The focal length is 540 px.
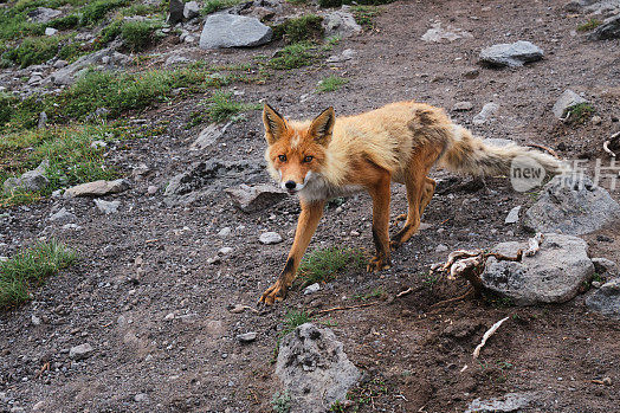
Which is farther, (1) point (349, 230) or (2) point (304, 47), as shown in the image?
(2) point (304, 47)

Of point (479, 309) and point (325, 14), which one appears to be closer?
point (479, 309)

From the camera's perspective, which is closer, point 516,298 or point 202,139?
point 516,298

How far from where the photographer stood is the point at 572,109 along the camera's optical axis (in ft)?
23.3

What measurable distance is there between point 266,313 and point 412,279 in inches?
52.1

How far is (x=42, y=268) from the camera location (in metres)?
5.99

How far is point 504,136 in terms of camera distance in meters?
7.20

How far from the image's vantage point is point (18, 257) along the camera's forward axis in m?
6.08

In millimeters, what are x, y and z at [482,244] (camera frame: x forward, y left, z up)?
(5119, -1600, -346)

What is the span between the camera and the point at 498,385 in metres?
3.49

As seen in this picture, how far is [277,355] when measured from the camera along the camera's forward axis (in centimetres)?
434

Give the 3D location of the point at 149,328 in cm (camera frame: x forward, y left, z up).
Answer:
(518, 152, -114)

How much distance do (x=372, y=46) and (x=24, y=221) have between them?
7148 mm

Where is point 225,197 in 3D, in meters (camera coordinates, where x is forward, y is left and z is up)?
(7.07, 1.11, 0.13)

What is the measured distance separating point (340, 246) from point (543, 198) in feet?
6.70

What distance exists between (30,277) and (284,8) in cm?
900

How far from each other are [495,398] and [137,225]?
493 centimetres

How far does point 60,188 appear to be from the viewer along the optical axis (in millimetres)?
7757

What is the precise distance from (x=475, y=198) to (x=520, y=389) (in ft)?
9.90

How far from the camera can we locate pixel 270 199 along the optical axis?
6831mm

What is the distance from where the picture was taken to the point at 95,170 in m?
8.03

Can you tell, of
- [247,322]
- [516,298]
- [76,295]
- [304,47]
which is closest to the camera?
[516,298]

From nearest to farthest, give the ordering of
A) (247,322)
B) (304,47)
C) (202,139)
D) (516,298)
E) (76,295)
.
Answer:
(516,298) → (247,322) → (76,295) → (202,139) → (304,47)
